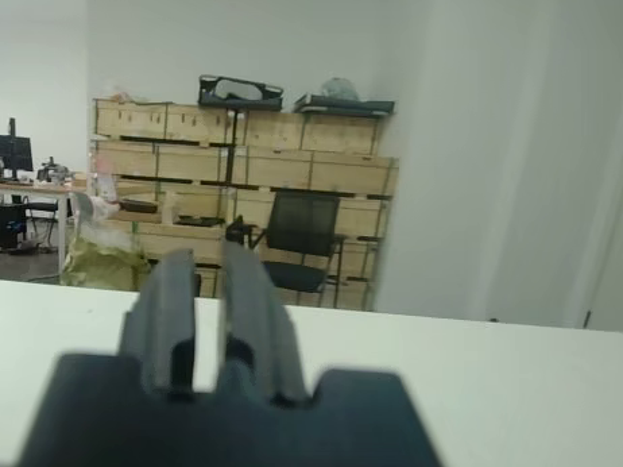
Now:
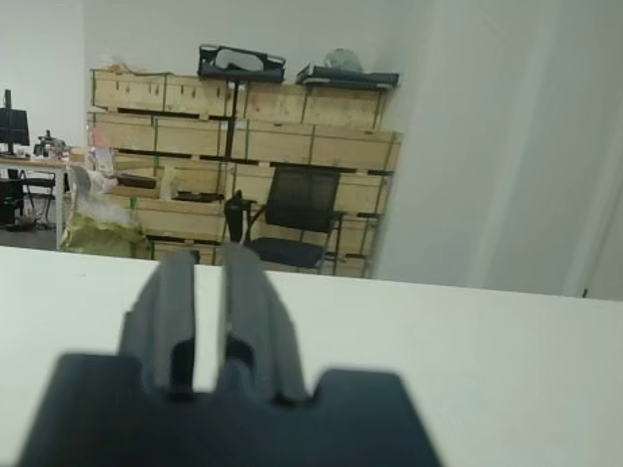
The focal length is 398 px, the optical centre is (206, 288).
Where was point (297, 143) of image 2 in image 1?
[296, 169]
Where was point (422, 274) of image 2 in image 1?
[424, 297]
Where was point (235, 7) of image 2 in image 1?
[234, 39]
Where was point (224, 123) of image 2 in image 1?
[224, 150]
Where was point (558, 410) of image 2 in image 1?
[572, 455]
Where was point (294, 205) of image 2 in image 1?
[295, 229]
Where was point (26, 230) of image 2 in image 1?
[28, 254]
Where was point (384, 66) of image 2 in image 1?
[380, 94]
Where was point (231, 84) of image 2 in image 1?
[230, 112]
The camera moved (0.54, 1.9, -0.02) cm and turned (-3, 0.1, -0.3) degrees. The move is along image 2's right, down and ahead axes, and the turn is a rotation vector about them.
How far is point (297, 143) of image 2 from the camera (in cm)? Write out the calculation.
In image 1: (296, 169)
Lens distortion: small
Corrected for the turn = (296, 169) rotated by (3, -0.1, 0.3) degrees = (298, 146)
Parallax in y = 146 − 143 = 3 px, too small to triangulate
Depth ≈ 249.1 cm
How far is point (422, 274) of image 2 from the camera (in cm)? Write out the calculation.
In image 1: (424, 297)
Lens distortion: small
Corrected for the turn = (424, 297) rotated by (3, -0.1, 0.3) degrees = (423, 277)
Parallax in y = 277 − 274 = 3 px, too small to triangulate
Depth ≈ 233.2 cm
